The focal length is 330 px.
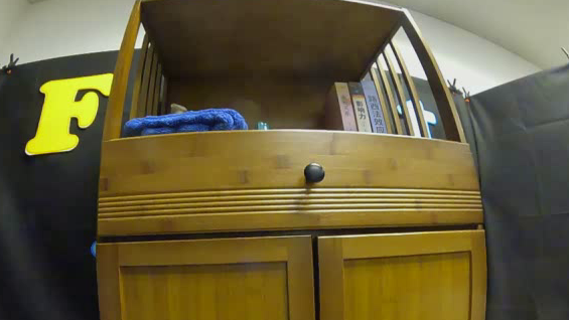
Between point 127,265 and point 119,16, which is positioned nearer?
point 127,265

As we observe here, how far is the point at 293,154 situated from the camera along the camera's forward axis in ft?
1.492

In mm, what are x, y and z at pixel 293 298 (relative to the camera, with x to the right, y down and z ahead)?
(15, 201, 380)

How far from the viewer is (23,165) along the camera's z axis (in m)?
0.771

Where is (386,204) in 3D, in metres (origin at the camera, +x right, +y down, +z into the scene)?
(0.145, 0.066, 0.440)

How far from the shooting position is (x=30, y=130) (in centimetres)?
82.1

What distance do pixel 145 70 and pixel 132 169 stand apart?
0.375 meters

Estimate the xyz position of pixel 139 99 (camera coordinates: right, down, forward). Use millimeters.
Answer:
(-292, -161, 622)

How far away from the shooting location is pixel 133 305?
34.2 cm

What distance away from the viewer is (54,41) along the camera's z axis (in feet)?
3.458

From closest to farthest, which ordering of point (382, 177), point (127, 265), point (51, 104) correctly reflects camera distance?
1. point (127, 265)
2. point (382, 177)
3. point (51, 104)

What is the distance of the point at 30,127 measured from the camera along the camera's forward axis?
0.826m

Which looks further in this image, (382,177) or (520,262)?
(520,262)

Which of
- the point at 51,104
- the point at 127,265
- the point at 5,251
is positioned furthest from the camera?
the point at 51,104

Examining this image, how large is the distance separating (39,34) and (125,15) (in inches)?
15.85

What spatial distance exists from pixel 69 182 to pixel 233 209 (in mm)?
683

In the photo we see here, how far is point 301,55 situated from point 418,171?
567mm

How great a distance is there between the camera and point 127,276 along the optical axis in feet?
1.167

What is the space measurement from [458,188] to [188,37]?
28.00 inches

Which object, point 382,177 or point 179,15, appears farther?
point 179,15

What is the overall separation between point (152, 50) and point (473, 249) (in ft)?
2.770

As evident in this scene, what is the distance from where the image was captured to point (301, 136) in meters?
0.469

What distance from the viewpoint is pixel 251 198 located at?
1.375 feet
